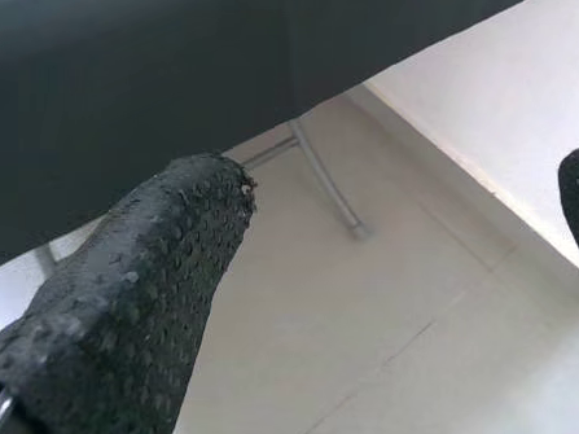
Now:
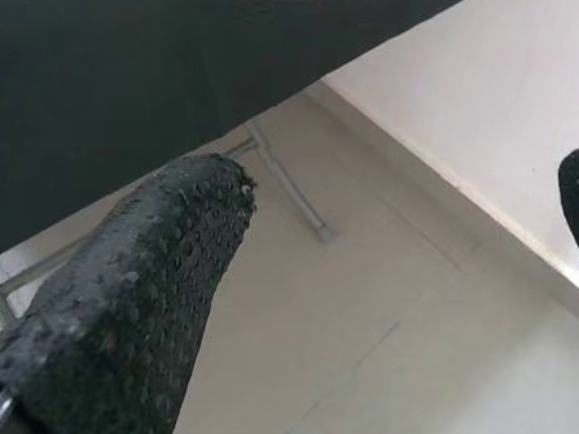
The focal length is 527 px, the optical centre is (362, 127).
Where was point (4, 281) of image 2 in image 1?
[56, 258]
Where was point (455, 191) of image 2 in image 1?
[490, 196]
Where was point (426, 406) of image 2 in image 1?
[454, 407]
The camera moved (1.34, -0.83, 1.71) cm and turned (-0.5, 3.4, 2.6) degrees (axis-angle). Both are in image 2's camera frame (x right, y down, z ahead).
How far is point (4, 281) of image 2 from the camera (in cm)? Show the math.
Same point in image 1: (56, 258)
Lens distortion: small
With the camera's turn undone = (56, 258) rotated by (0.5, -3.4, -2.6) degrees = (20, 273)
Shift in x = 20 - 4 = 16 px
Pixels from centre = 20 - 362 = -342 px
Depth = (focal length · move right - pixels from centre · move ahead) / shift = (527 · 1.34 - (-342) · 1.71) / 16 = (706.18 - (-584.82)) / 16 = 1291 / 16 = 80.7 cm
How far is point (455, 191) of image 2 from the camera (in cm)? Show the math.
Same point in image 1: (490, 196)
Lens distortion: small
With the camera's turn undone = (490, 196) rotated by (0.5, -3.4, -2.6) degrees = (460, 185)
Shift in y = 185 - 191 = -6 px, too small to triangulate
Estimated depth ≈ 100.7 cm
